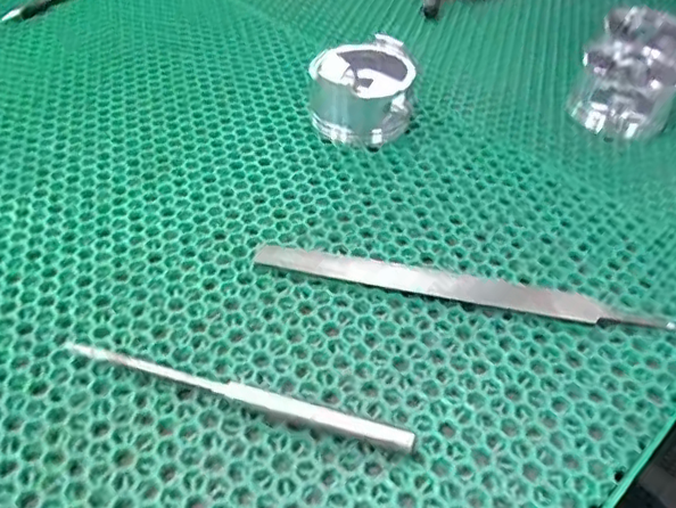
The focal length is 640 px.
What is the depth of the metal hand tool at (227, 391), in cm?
31.9
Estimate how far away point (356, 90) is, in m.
0.466
